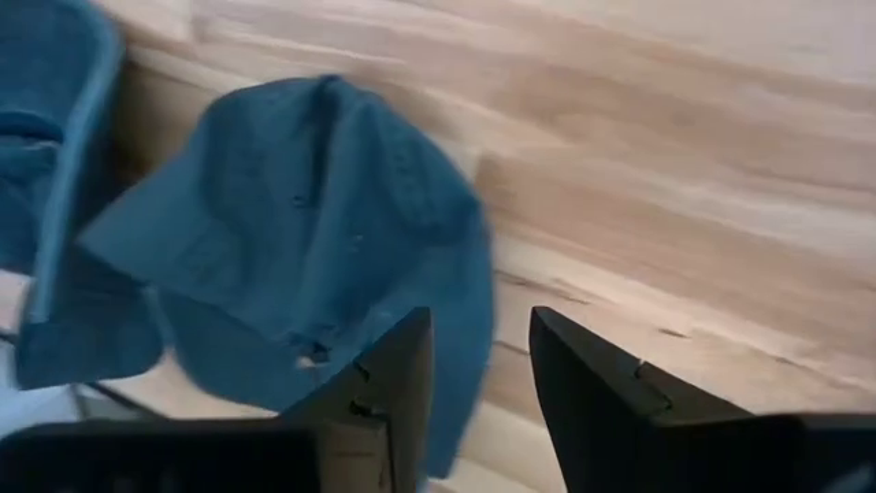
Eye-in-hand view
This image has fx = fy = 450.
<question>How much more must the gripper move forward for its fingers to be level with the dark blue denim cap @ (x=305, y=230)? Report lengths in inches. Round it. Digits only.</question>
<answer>4</answer>
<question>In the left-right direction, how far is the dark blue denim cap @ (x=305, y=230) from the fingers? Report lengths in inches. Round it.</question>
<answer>left by 3</answer>
